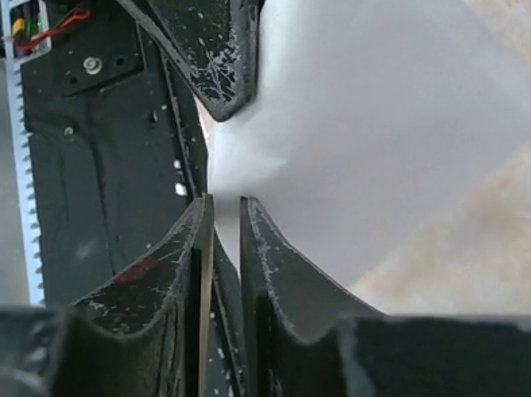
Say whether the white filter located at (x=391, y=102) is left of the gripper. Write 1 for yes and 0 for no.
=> 0
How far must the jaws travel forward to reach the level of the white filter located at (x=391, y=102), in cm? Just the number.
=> 0.9
